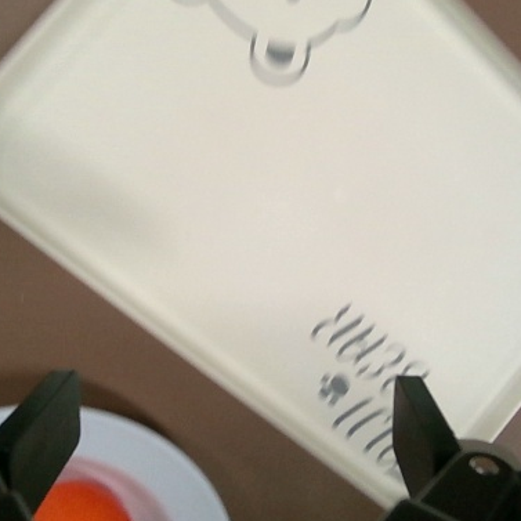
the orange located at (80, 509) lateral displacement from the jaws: 3.9 inches to the left
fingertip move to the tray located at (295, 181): 1.0 inches to the right, 2.4 inches up and 6.4 inches forward
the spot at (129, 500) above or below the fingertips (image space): below
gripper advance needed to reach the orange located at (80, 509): 5.0 inches
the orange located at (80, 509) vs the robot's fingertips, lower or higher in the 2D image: lower
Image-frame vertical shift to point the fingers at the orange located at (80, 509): down
